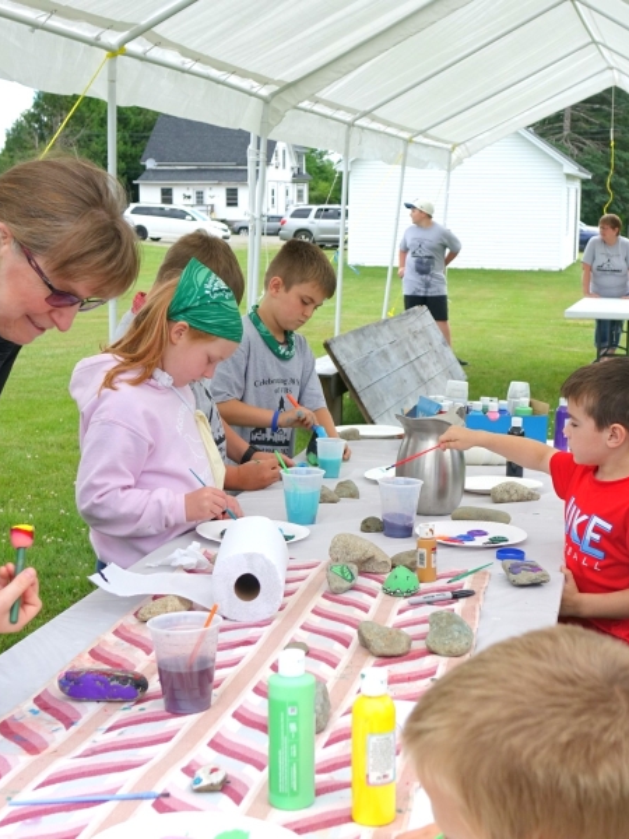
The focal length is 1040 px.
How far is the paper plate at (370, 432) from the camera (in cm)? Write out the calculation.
Opposite edges: (338, 432), (403, 431)
True size: about 32.5 cm
Size in the image = sqrt((403 - 338)^2 + (432 - 431)^2) = 65 px
Distance from the camera = focal length * true size / size in the image = 1040 * 32.5 / 65 = 520.0 cm
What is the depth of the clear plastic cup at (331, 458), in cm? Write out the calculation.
Opposite edges: (331, 437), (331, 478)
True size: about 16.3 cm
Size in the image = 478 - 437 = 41 px
Distance from the camera = focal length * true size / size in the image = 1040 * 16.3 / 41 = 413.5 cm
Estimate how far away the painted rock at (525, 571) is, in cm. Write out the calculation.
Opposite edges: (504, 574), (549, 574)
True size: about 11.8 cm
Size in the image = 549 - 504 = 45 px
Distance from the camera = focal length * true size / size in the image = 1040 * 11.8 / 45 = 272.7 cm
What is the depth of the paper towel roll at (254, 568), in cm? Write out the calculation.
Opposite edges: (249, 516), (249, 622)
True size: about 25.0 cm
Size in the image = 622 - 516 = 106 px
Distance from the camera = focal length * true size / size in the image = 1040 * 25.0 / 106 = 245.3 cm
